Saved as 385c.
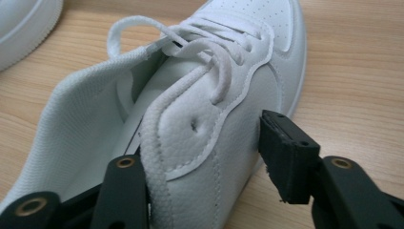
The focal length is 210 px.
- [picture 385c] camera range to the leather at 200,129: 0.073 m.
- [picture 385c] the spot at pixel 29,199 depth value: 0.055 m.
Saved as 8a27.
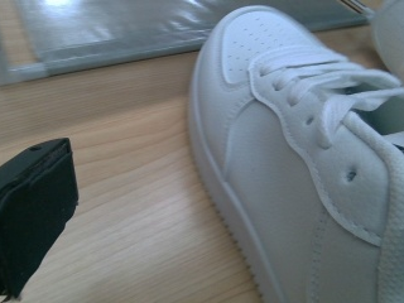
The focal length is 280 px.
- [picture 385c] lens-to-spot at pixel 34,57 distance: 0.251 m.
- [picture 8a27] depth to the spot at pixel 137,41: 0.257 m.
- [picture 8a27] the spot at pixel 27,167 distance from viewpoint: 0.067 m.
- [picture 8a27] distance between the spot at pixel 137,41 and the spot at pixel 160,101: 0.079 m.
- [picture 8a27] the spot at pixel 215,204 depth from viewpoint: 0.174 m.
